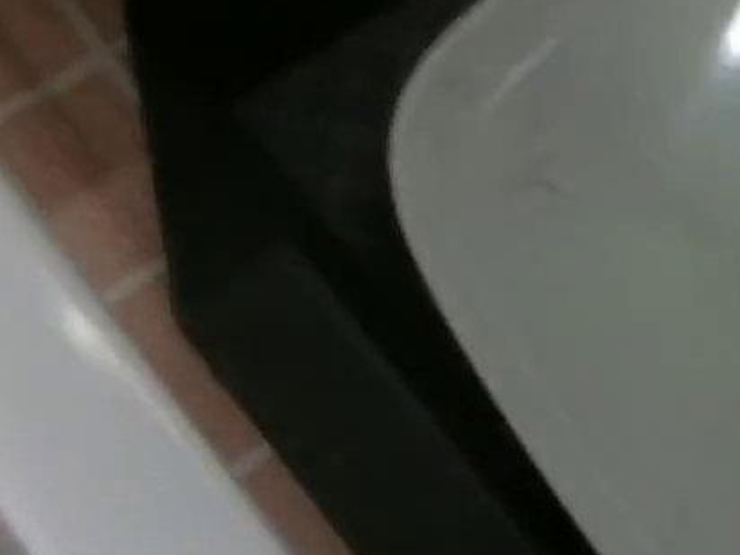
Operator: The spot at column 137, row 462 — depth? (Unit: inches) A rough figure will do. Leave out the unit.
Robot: 6
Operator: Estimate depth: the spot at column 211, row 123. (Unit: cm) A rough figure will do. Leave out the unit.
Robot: 31
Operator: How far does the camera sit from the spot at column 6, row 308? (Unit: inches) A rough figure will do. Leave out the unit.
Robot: 6
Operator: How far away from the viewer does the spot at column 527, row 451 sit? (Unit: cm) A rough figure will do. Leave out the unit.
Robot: 30
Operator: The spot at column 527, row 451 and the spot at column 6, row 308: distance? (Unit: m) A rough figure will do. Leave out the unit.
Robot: 0.15
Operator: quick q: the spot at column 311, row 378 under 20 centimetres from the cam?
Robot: nope
